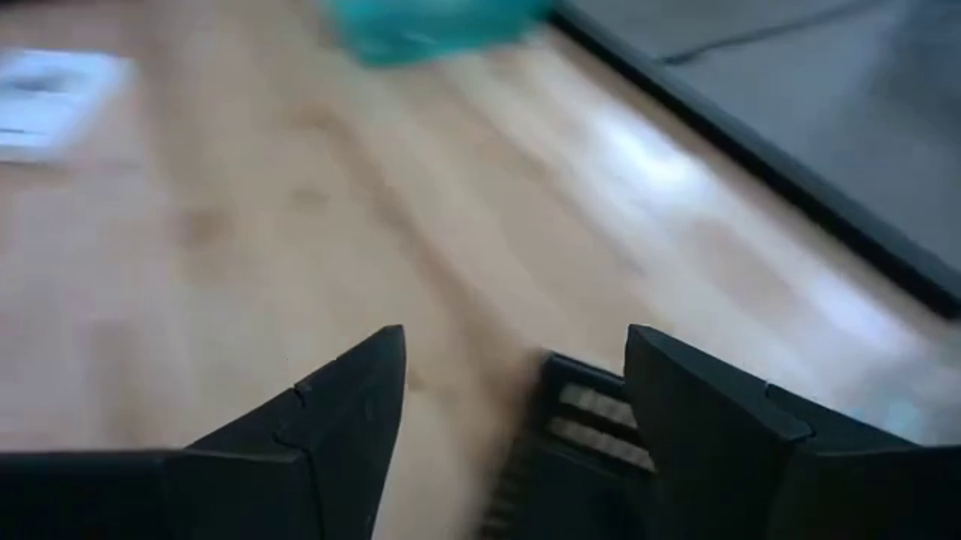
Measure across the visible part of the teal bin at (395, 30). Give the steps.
Physical span ≈ 15.8 cm
Opposite edges: (341, 33), (521, 33)
Apparent span = 521 - 341 = 180 px
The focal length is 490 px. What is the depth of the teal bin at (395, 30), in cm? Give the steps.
Distance = focal length × physical span / apparent span = 490 × 15.8 / 180 = 43.0 cm
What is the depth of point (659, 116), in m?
0.387
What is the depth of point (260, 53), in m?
0.414
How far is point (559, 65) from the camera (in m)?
0.427
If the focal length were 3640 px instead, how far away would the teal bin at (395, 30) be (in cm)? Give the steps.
Distance = focal length × physical span / apparent span = 3640 × 15.8 / 180 = 319.5 cm
